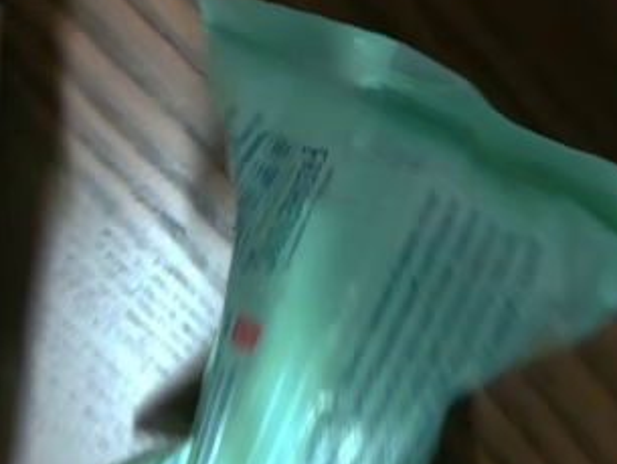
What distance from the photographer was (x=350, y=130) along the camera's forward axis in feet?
0.322

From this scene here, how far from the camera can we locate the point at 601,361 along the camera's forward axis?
140 mm

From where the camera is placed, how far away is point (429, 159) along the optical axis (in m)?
0.096

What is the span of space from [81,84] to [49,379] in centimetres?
7.2

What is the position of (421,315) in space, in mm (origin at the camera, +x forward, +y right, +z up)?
(96, 16, -12)

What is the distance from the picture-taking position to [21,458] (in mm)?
167

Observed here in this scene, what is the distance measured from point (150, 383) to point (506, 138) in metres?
0.100

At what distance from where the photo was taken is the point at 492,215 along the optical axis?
3.70 inches

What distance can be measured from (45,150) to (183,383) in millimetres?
61

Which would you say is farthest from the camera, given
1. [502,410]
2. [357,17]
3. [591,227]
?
[502,410]

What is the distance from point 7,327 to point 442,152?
11.2 cm

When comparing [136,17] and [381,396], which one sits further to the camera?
[136,17]

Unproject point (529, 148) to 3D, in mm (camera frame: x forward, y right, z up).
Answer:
(96, 32, 12)

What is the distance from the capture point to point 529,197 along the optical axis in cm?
9.4

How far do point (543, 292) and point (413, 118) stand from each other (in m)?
0.031

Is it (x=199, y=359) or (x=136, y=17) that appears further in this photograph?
(x=199, y=359)

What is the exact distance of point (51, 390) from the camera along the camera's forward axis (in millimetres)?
158

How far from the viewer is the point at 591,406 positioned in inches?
5.65

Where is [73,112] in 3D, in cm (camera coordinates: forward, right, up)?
(13.4, -4.8, 2.4)

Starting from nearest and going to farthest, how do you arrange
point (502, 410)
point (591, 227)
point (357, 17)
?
point (591, 227)
point (357, 17)
point (502, 410)

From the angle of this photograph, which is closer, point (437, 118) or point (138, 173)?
point (437, 118)

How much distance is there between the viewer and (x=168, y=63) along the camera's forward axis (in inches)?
5.05

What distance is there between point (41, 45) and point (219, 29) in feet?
0.152
